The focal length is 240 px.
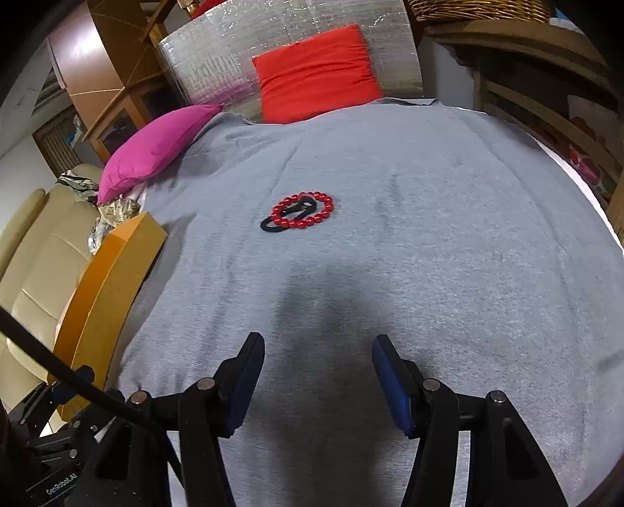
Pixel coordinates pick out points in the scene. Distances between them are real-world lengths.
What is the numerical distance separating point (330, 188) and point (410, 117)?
0.966ft

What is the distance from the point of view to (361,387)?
14.4 cm

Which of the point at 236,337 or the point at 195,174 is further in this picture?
the point at 195,174

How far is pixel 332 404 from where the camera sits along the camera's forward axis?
142 millimetres

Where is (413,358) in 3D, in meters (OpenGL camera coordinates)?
(0.065, -0.056, -0.144)

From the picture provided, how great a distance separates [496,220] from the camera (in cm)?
18.6

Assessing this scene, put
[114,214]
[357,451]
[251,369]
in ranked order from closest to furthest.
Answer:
[251,369] < [357,451] < [114,214]

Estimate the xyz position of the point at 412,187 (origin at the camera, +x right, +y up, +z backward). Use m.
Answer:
(0.109, 0.099, -0.245)

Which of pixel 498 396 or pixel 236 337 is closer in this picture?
pixel 498 396

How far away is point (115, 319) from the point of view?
0.845 feet

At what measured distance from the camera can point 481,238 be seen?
0.593ft

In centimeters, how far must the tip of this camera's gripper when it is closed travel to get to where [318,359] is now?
4.2

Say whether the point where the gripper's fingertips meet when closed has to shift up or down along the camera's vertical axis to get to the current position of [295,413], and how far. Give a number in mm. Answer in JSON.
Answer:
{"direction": "down", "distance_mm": 59}

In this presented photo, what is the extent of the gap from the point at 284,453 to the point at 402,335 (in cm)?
11.7

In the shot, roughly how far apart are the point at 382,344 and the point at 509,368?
10.4 centimetres

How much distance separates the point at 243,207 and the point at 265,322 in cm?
19.5

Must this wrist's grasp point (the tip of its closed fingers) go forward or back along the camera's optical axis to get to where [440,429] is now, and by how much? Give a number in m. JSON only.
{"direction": "back", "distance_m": 0.076}

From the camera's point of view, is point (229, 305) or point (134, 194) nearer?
point (229, 305)

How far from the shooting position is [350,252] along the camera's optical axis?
8.38 inches

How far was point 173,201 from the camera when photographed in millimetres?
491

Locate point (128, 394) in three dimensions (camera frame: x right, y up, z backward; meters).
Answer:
(-0.225, -0.143, -0.195)

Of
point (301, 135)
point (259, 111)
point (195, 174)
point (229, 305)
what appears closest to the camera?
point (229, 305)

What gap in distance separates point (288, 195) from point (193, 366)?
0.765 feet

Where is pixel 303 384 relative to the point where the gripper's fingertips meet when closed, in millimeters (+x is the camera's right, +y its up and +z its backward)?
(-10, -40, -27)

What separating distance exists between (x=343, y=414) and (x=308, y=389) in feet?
0.099

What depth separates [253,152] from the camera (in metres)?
0.477

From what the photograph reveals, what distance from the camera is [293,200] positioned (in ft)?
0.882
